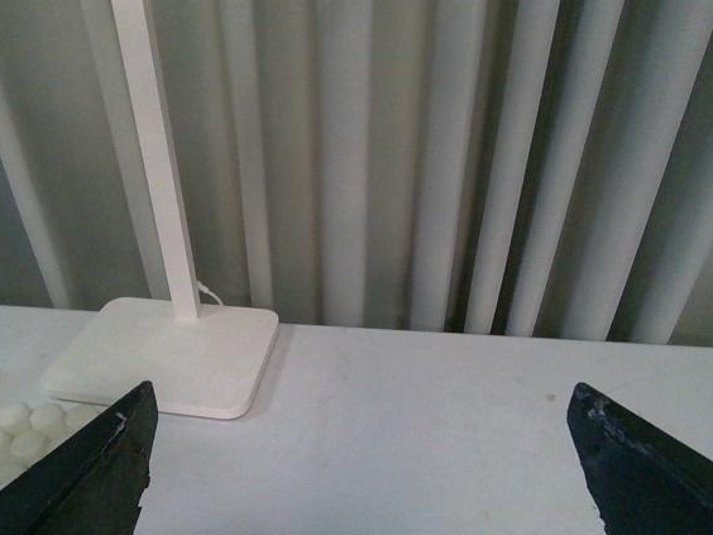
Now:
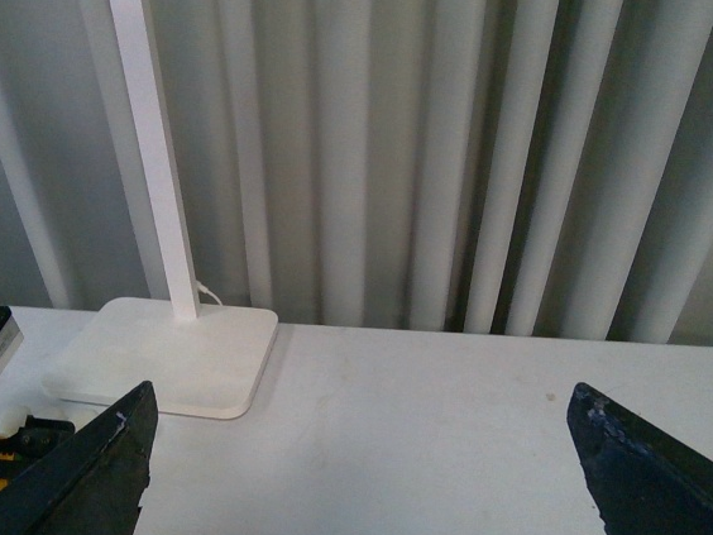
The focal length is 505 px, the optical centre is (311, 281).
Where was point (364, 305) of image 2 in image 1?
[365, 305]
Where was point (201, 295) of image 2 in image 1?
[202, 295]
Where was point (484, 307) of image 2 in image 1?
[485, 308]
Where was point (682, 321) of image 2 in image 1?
[682, 322]
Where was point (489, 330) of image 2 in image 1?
[490, 331]
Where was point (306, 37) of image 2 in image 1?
[308, 37]
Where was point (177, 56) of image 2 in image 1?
[178, 56]
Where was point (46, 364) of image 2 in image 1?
[46, 364]
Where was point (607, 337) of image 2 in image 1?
[607, 337]
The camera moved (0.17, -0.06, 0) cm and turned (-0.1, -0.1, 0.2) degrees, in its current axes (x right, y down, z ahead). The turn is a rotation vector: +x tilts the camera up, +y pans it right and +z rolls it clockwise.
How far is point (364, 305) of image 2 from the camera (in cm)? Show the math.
Match in image 1: (365, 305)
Lens distortion: small
With the camera's turn undone = (365, 305) rotated by (0.1, 0.1, -0.2) degrees = (366, 304)
Disparity in x = 366 - 364 = 2 px, too small to triangulate
Depth by eye ~ 64.2 cm
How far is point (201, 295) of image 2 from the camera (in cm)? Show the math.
Match in image 1: (202, 295)
Lens distortion: small
With the camera's turn undone = (202, 295) rotated by (0.1, 0.1, -0.2) degrees = (203, 294)
Disparity in x = 203 - 201 = 2 px, too small to triangulate
Depth by eye ~ 63.4 cm
